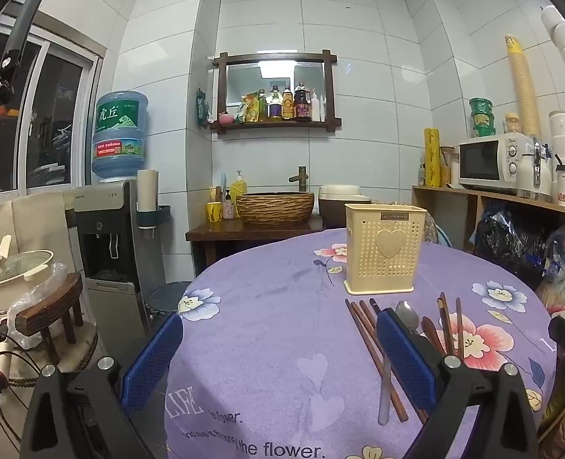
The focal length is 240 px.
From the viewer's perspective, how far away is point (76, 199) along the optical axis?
74.5cm

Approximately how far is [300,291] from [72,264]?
100.9cm

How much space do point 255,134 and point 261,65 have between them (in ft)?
1.60

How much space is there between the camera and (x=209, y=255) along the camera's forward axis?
3.431 ft

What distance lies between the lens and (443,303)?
0.33 metres

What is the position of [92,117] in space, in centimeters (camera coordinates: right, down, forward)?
(-92.3, -56.8, 81.4)

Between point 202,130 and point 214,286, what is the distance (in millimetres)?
1046

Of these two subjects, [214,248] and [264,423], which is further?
[214,248]

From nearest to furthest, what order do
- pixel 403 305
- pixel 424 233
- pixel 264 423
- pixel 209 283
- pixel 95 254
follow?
pixel 264 423 → pixel 403 305 → pixel 209 283 → pixel 95 254 → pixel 424 233

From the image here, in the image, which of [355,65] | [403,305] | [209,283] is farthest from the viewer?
[355,65]

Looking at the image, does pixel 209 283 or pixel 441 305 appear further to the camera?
pixel 209 283

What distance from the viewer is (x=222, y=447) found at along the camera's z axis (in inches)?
5.68

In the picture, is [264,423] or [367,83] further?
[367,83]

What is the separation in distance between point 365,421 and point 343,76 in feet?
5.43

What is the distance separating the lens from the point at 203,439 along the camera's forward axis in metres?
0.15

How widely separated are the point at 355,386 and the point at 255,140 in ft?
4.55

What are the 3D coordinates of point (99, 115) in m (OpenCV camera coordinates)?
(-0.775, -0.502, 0.724)

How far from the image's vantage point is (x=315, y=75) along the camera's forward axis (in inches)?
51.19

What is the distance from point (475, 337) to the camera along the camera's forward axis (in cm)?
23.4

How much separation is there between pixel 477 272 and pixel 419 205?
3.611 ft

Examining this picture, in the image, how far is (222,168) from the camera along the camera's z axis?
4.612 feet

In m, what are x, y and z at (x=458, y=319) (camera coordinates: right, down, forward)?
(0.274, 0.135, 0.284)

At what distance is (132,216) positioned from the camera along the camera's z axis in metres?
0.82
